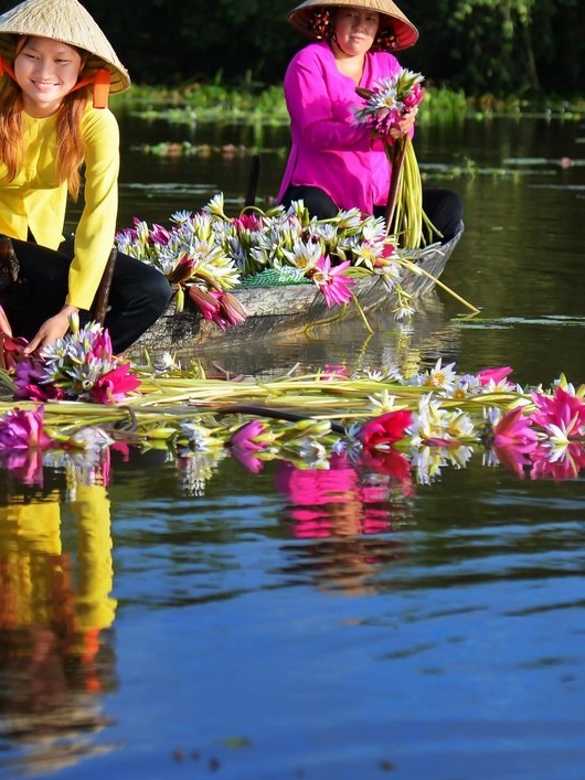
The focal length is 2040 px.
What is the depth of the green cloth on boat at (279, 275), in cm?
838.3
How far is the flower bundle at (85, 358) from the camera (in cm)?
618.0
